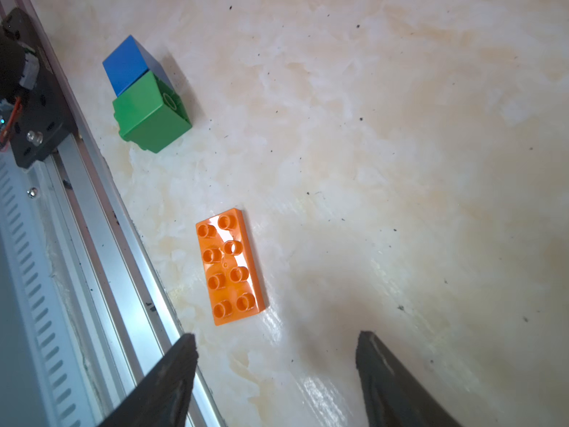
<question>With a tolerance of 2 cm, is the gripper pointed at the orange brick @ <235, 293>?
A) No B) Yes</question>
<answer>A</answer>
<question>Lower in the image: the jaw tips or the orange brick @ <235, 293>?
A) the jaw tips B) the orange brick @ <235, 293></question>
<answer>A</answer>
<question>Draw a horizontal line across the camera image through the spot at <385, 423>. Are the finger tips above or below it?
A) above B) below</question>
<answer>A</answer>
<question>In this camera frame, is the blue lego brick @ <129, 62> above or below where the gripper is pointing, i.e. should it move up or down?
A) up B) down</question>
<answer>A</answer>
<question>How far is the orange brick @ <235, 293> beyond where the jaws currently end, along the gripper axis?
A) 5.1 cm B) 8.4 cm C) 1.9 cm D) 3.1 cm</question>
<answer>A</answer>
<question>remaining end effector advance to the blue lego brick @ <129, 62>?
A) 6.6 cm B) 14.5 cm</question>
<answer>B</answer>
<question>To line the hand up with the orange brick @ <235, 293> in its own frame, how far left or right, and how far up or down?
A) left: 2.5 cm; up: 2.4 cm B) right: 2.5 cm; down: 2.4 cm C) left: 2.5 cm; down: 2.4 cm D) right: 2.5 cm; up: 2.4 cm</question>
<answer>C</answer>
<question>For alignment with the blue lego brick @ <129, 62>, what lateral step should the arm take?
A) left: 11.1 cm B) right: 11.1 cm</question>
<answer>A</answer>
